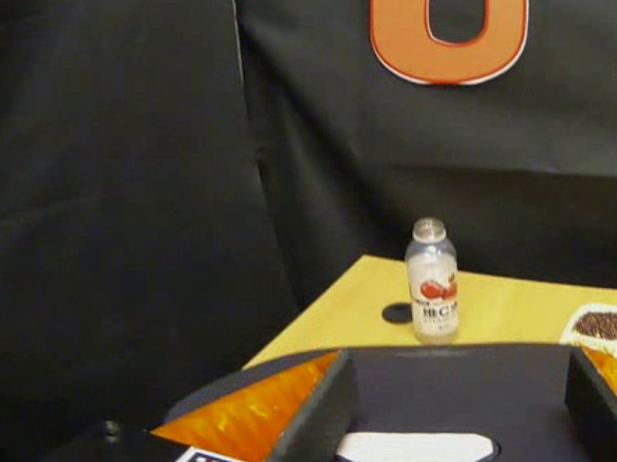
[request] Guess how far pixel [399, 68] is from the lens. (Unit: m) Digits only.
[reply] 0.706
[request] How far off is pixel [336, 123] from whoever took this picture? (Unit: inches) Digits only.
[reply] 31.3
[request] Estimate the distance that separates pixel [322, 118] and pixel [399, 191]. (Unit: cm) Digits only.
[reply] 20.9
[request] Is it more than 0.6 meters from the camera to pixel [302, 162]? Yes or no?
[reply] Yes.
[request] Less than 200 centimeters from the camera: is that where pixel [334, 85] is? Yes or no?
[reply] Yes.
